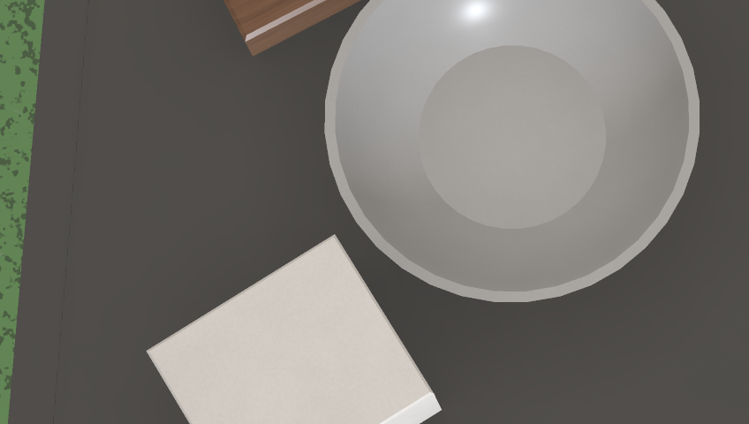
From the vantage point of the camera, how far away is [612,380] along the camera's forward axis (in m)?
0.645

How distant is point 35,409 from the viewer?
655mm

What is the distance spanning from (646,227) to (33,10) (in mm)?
538

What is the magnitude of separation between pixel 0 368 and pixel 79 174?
41.4 centimetres

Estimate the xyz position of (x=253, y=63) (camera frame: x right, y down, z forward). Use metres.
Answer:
(-0.036, -0.045, 0.668)

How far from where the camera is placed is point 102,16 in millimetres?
674

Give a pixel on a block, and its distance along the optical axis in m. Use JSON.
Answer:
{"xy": [296, 353], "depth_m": 0.595}

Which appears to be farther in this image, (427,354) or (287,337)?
(427,354)

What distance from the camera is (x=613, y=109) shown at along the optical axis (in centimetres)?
65.2

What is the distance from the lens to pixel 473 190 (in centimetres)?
65.3

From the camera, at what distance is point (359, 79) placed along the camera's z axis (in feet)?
2.105

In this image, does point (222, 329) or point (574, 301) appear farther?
point (574, 301)

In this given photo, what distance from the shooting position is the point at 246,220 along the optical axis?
0.660m

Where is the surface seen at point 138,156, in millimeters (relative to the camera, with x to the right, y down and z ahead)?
(-71, -17, 666)

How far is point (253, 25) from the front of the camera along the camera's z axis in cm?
64.9

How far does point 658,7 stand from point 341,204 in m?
0.110

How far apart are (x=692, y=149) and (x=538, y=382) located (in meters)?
0.083
